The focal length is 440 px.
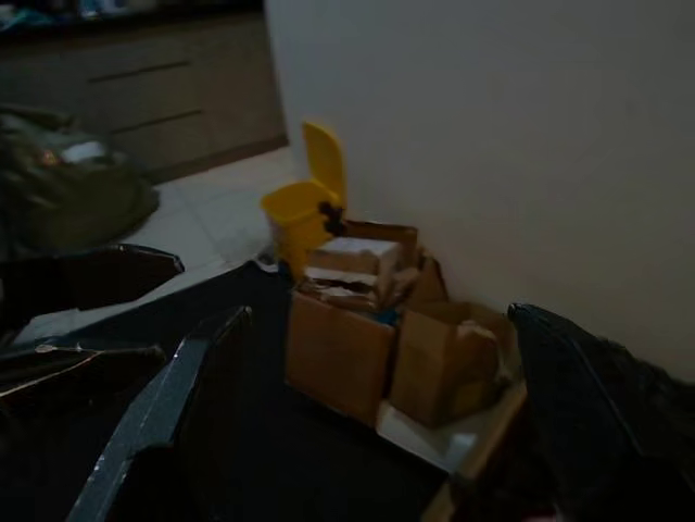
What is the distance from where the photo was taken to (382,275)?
0.871 meters

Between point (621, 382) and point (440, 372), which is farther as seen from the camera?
point (440, 372)

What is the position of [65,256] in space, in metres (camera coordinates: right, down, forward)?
(-0.114, 0.000, 0.177)

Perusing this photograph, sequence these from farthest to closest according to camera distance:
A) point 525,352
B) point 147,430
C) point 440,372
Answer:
point 440,372
point 525,352
point 147,430

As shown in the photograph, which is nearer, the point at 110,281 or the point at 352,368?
the point at 110,281

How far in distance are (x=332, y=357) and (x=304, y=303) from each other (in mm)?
118

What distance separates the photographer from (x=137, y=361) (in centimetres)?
16.7

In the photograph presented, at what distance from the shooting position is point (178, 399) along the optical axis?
72 mm

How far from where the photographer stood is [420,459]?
0.860 metres

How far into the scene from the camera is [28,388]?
133mm

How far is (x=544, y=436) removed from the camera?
0.291 feet

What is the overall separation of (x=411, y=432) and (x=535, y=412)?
81.2 centimetres

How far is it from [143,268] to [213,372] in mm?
112

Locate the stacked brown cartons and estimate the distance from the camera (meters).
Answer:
(358, 325), 0.834 meters

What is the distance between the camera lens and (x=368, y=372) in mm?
849

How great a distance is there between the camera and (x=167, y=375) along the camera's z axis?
3.14 inches

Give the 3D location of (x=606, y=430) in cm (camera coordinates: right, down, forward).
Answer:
(4.2, 2.9, 7.2)
